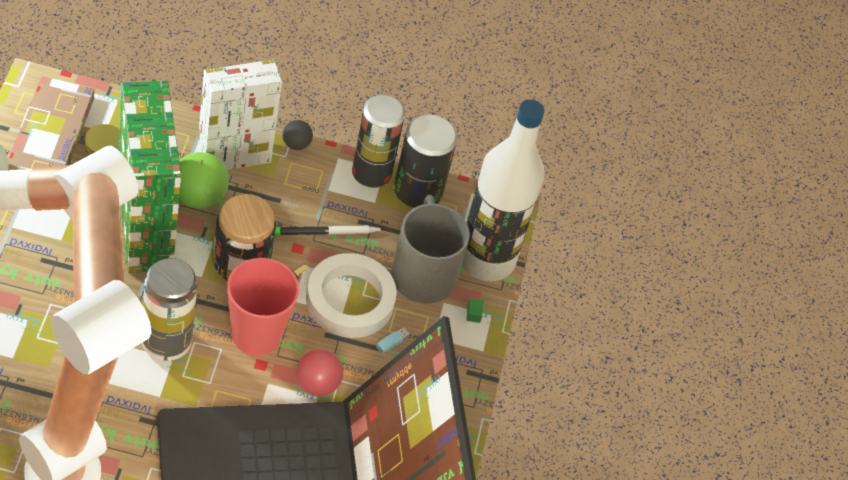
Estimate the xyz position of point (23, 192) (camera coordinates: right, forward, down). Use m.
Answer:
(-0.449, 2.217, -0.053)

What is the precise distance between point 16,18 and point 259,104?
152.1 cm

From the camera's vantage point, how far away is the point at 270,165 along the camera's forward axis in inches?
101.44

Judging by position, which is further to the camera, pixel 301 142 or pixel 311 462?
pixel 301 142

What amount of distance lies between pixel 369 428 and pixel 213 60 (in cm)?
168.8

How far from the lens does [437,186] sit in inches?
99.78

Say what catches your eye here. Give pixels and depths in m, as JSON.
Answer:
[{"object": "cup", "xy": [260, 298], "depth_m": 2.413}, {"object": "cap", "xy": [101, 138], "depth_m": 2.540}]

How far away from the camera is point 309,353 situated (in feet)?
7.741

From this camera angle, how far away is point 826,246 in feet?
12.521

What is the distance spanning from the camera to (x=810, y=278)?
3.765m

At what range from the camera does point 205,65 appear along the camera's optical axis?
3.849 meters

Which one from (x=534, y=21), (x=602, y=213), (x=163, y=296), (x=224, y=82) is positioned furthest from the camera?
(x=534, y=21)

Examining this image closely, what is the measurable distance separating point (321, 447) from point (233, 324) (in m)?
0.184

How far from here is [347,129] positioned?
3.809m

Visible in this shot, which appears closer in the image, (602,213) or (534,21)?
(602,213)

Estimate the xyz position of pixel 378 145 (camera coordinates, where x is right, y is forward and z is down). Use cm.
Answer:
(-5.8, 250.3, -12.0)

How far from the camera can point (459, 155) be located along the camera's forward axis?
12.509ft

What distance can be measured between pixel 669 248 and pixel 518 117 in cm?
150.3
